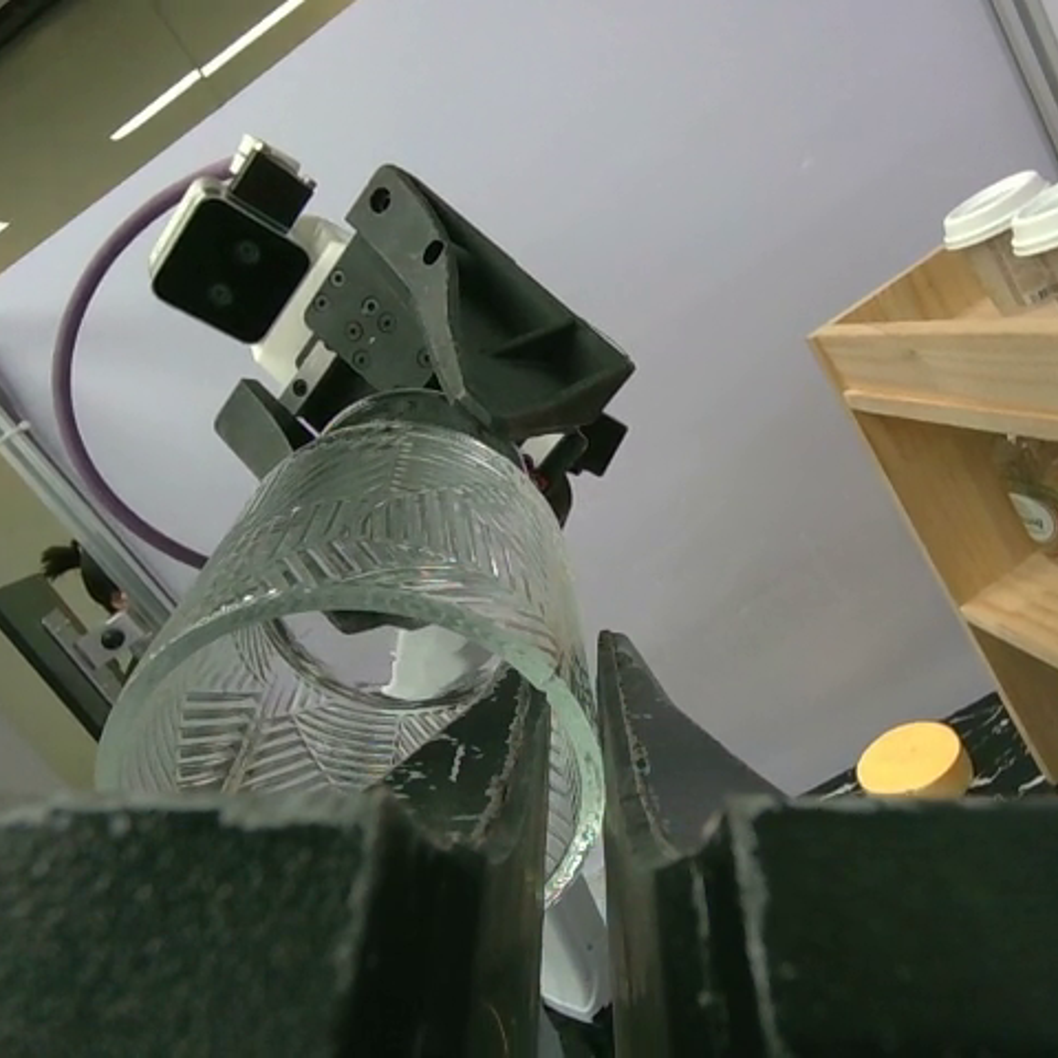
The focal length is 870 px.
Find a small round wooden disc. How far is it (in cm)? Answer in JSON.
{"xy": [920, 759], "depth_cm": 85.8}
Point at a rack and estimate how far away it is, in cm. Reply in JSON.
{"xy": [935, 373], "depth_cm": 52.7}
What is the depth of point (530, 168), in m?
0.824
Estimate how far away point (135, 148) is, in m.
2.179
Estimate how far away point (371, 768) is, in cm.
14.8
